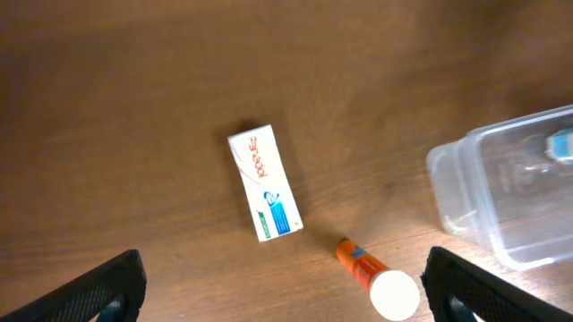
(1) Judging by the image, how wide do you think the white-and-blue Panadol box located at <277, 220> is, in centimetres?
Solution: 4.6 cm
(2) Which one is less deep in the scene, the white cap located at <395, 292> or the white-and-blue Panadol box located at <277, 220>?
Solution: the white cap
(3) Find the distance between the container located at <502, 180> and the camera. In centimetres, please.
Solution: 36.1 cm
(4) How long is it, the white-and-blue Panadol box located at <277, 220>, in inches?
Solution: 4.7 in
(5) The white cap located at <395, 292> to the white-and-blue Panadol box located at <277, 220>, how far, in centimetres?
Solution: 14.1 cm
